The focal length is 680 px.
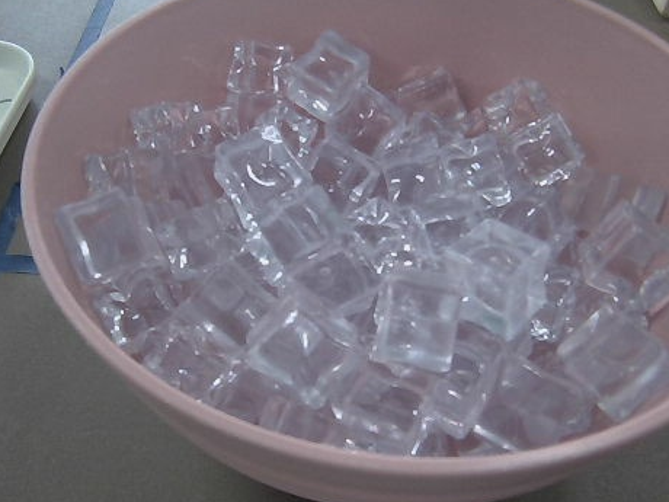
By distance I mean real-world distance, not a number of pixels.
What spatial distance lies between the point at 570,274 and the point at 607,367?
0.039 m

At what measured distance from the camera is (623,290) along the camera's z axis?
0.205m

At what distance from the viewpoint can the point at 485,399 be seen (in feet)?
0.562

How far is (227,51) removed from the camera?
0.253m

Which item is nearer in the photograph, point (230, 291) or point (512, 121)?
point (230, 291)

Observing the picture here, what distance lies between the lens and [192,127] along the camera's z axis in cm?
23.6

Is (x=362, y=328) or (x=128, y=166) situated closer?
(x=362, y=328)

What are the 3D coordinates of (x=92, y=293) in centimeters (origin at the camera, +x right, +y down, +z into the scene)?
(-6.3, 1.1, 17.3)

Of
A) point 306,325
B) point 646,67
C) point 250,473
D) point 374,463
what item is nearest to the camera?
point 374,463

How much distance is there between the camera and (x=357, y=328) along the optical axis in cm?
18.7

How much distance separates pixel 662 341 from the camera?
19.2cm

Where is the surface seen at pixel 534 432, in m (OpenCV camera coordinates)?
(0.050, 0.045, 0.170)

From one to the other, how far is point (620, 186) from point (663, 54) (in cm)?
4.3

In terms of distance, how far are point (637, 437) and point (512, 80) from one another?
16.5cm

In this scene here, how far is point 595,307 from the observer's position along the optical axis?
0.204 metres

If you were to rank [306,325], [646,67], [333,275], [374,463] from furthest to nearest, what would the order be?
[646,67]
[333,275]
[306,325]
[374,463]

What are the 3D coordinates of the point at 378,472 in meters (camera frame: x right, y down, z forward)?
(0.008, 0.040, 0.122)

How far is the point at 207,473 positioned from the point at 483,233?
117mm

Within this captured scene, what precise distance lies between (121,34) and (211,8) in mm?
38

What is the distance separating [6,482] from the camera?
213mm

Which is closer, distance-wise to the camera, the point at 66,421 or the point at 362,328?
the point at 362,328

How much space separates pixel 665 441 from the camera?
0.234m

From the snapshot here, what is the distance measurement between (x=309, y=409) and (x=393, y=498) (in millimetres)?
34
